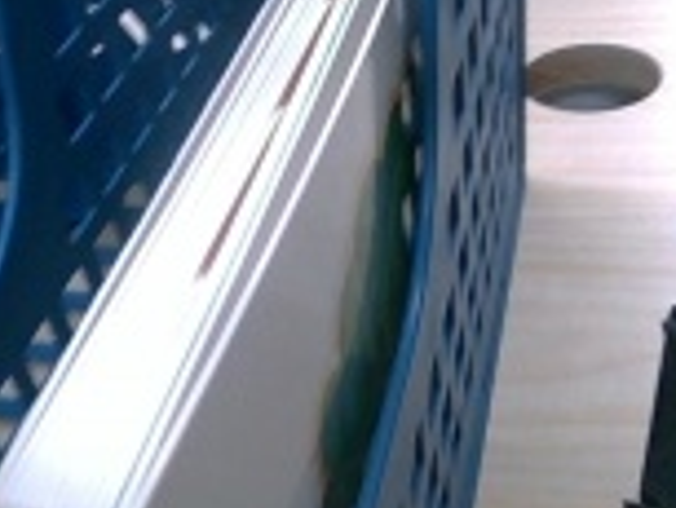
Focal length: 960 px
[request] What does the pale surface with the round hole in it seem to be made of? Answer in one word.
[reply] Wood
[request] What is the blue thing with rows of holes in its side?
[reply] It is a blue basket.
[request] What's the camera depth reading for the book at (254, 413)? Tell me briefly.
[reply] 10.7 centimetres.
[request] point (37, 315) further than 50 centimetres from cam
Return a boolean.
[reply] false
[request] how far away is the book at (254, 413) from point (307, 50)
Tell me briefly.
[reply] roughly 5.6 centimetres
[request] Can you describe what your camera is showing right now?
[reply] I see a close view of a white, book-like object with a green patch on its side, standing in a blue basket with holes in it, on a pale wood-grain surface with a round hole.
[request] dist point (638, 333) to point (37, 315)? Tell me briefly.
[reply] Roughly 16.7 centimetres.
